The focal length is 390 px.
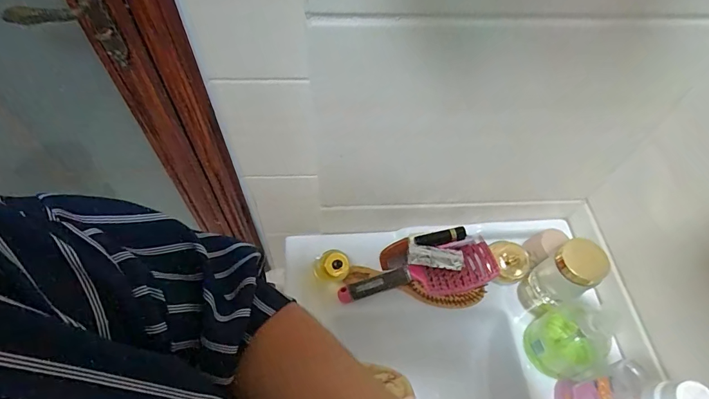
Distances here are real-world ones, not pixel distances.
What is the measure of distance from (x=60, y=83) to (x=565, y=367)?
0.863m

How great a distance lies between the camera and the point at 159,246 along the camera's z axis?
0.270m

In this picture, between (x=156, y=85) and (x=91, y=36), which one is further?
(x=156, y=85)

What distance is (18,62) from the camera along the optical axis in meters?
0.602

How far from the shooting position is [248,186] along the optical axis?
0.991m

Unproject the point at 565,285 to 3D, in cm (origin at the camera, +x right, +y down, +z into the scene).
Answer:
(29.2, 11.9, 54.0)

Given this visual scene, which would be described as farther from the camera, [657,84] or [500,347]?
[500,347]

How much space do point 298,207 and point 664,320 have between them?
812mm

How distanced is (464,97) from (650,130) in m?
0.242

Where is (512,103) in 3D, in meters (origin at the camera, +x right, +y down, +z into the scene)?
(0.172, -0.105, 0.425)

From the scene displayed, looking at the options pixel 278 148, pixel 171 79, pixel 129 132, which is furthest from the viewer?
pixel 278 148

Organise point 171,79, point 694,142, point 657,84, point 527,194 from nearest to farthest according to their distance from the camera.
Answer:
point 657,84
point 694,142
point 527,194
point 171,79

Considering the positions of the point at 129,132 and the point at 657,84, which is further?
the point at 129,132

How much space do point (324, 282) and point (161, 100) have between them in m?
0.445

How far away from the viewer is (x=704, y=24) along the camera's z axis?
1.172 feet

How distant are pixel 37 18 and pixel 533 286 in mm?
797

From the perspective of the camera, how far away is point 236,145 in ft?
2.897

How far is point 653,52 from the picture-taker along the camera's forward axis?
1.252ft

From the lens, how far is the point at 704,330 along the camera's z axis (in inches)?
18.28

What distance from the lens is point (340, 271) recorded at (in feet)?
1.824

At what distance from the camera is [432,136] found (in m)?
0.470

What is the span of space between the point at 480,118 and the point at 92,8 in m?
0.561

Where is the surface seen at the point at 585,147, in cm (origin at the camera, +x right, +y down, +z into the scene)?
(29.5, -6.7, 49.7)
